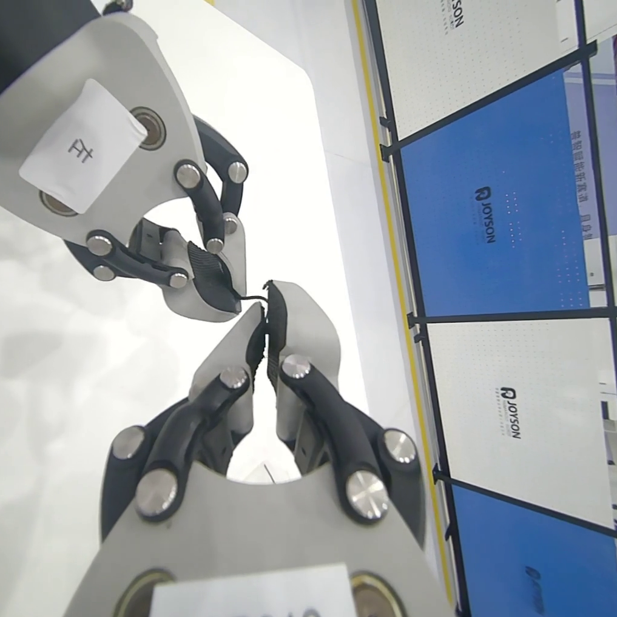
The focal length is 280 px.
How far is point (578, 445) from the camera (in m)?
1.696
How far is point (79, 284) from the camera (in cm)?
25.1
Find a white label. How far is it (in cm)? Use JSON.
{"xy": [76, 159], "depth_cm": 8.7}
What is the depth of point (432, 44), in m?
1.879
